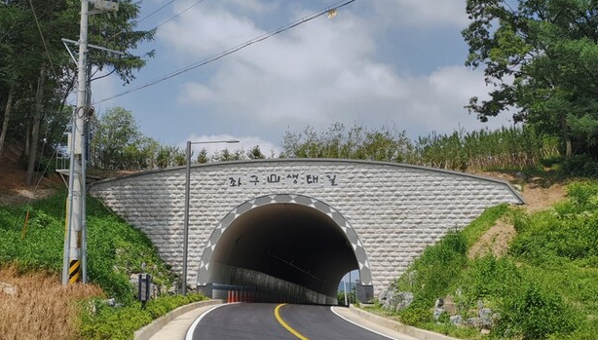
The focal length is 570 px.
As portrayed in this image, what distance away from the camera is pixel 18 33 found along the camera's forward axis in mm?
27908

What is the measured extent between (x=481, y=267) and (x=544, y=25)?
50.4 feet

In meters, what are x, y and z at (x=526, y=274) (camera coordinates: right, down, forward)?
(6.41, 2.95, 16.29)

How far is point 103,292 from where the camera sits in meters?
17.3

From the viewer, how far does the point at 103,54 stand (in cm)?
3205

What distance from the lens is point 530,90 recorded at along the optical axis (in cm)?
2948

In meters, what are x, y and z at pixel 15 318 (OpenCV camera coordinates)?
(-3.91, 2.04, 7.63)

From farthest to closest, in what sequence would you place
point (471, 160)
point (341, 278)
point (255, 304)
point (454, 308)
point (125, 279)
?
point (341, 278) > point (471, 160) > point (255, 304) > point (125, 279) > point (454, 308)

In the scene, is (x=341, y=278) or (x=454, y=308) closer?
(x=454, y=308)

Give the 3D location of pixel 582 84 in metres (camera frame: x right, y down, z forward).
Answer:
(13.49, -4.06, 27.81)

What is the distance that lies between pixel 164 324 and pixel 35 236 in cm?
1092

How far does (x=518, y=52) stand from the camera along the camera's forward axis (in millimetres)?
31080

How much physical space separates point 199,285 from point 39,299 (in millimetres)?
16495

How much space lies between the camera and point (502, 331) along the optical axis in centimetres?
1209

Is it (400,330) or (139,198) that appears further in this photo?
(139,198)

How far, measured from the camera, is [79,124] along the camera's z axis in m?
16.9

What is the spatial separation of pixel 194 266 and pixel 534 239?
14607mm

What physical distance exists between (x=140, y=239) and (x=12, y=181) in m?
8.19

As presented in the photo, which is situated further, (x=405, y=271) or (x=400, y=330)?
(x=405, y=271)

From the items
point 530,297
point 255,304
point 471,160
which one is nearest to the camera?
point 530,297

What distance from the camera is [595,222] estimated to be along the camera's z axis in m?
19.2

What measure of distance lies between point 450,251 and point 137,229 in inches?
578

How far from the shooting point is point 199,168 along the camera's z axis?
26.9 metres
